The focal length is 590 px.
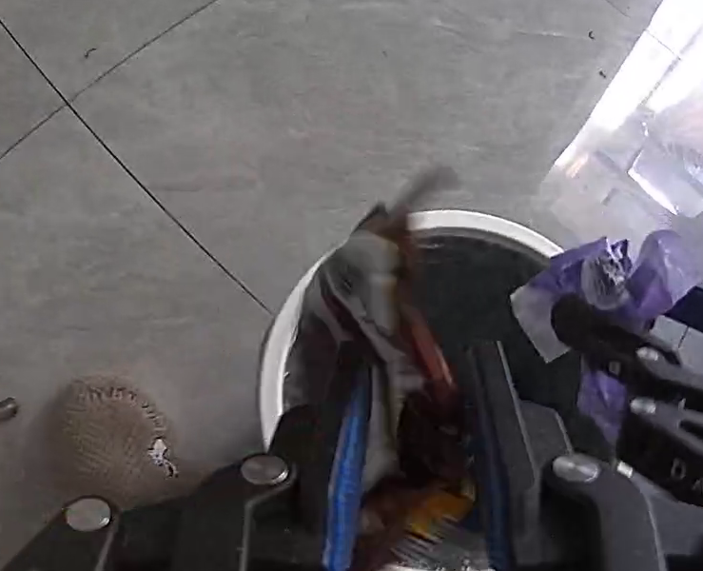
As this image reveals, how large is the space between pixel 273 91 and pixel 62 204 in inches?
11.76

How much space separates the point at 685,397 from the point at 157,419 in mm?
514

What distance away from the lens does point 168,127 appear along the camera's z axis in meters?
0.669

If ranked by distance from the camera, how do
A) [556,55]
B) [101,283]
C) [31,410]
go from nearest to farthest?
[31,410]
[101,283]
[556,55]

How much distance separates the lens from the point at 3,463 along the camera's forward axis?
0.513m

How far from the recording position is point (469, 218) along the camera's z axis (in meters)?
0.380

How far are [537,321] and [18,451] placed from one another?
54.6 centimetres

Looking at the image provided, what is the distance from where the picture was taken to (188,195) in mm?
645

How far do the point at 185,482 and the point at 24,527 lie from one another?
0.188 metres

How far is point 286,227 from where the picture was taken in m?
0.648

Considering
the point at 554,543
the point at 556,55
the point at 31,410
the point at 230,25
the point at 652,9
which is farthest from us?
the point at 652,9

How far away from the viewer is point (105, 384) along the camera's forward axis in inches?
22.05

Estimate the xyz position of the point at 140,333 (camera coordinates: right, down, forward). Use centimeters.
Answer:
(-22.2, 5.4, 58.5)

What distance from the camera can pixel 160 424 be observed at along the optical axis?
0.555m

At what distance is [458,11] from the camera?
80.4 cm

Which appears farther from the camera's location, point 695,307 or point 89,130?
point 89,130

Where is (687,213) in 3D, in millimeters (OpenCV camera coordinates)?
(486, -94, 744)

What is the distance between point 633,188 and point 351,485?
2.564ft

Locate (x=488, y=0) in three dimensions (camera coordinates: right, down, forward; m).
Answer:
(0.211, -0.447, 0.823)

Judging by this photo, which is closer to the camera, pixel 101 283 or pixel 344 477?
pixel 344 477

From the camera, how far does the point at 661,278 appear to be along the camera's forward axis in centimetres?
17.6

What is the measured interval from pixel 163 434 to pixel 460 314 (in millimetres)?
326
